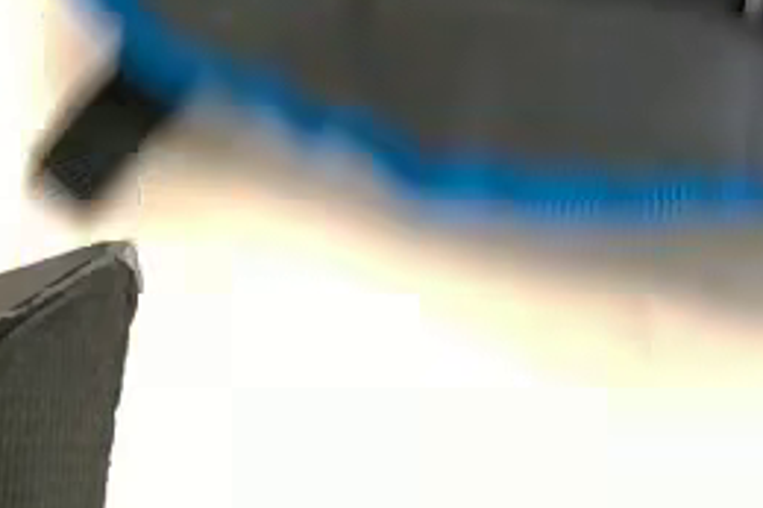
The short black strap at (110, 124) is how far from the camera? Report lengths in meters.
0.213 m, roughly.
